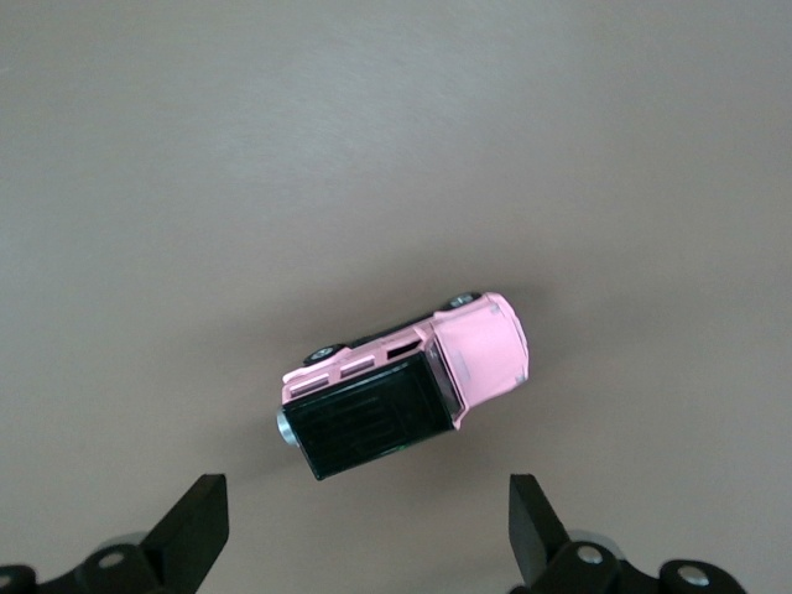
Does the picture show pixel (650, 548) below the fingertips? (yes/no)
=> Yes.
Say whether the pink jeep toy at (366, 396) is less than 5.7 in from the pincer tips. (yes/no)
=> Yes.
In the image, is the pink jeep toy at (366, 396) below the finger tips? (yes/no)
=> No.
